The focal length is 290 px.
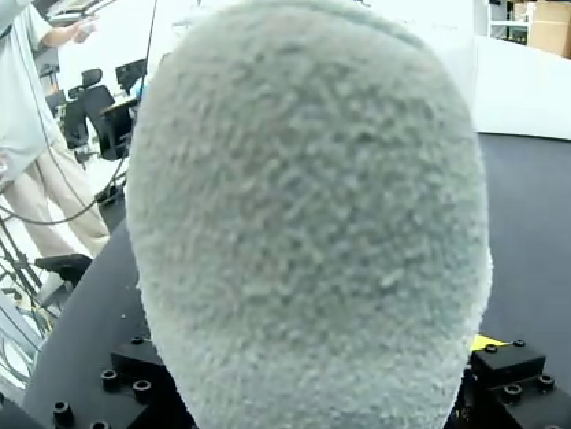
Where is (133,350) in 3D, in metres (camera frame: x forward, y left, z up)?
(0.074, 0.049, -0.040)

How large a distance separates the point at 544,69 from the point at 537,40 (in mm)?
3338

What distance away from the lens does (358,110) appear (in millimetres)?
40

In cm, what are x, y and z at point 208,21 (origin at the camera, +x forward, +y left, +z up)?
(4.1, 1.5, 3.3)

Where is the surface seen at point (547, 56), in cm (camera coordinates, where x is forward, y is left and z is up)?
(23.9, -36.0, 24.0)

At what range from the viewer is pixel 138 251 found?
52 millimetres

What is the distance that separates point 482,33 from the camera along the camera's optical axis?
314.3cm

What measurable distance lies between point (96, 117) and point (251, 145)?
2.369 meters

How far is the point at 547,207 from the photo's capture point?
6.89 inches

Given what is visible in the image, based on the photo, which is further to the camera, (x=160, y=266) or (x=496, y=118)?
(x=496, y=118)

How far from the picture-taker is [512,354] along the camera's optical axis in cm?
5.8

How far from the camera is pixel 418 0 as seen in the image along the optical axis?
3.123 m

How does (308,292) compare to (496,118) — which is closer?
(308,292)

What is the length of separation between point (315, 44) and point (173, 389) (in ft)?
0.291

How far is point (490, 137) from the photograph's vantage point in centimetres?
31.7

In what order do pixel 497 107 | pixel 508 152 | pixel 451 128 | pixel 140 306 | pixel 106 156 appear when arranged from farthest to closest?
pixel 106 156 → pixel 497 107 → pixel 508 152 → pixel 140 306 → pixel 451 128

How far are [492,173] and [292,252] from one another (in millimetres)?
282

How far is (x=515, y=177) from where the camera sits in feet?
0.730

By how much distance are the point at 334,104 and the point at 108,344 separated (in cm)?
17.3

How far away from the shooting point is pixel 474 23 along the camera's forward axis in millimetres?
3098

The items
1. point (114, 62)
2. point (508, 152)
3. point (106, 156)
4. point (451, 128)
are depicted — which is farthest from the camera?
point (114, 62)

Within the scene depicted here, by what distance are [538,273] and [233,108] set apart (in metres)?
0.191
